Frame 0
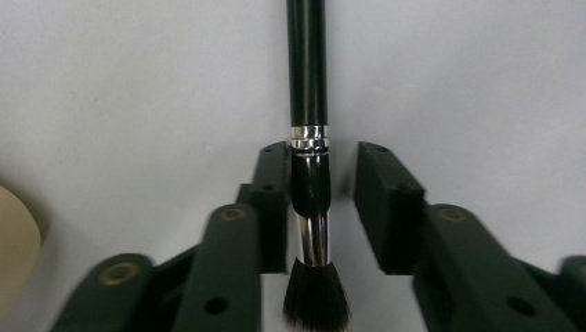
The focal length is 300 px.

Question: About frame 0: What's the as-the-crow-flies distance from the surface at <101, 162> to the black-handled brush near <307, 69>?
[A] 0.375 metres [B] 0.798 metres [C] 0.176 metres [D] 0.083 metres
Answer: [D] 0.083 metres

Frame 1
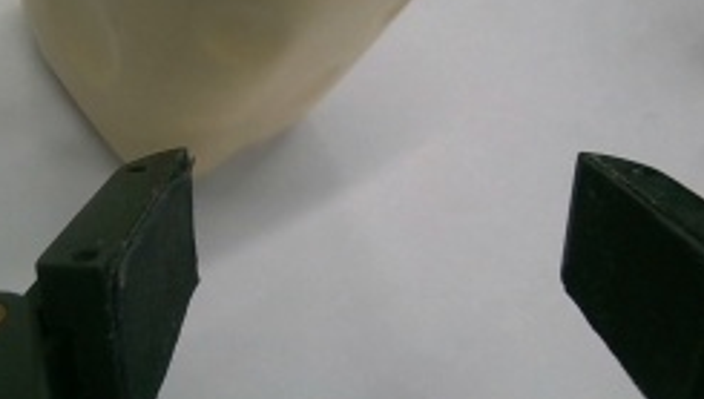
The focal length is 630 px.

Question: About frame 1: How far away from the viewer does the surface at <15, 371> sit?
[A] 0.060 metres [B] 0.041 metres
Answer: [A] 0.060 metres

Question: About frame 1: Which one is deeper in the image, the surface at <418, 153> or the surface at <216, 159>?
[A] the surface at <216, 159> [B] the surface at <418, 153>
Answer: [B] the surface at <418, 153>

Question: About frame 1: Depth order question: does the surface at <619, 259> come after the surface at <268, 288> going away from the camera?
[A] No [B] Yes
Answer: [A] No

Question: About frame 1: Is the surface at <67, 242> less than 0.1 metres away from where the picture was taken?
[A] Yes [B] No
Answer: [A] Yes

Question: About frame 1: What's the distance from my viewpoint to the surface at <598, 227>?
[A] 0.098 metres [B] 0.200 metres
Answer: [A] 0.098 metres

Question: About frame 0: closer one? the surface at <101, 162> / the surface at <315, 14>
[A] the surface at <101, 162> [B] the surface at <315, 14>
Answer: [B] the surface at <315, 14>

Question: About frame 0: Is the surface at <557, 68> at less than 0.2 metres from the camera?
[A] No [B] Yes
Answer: [B] Yes

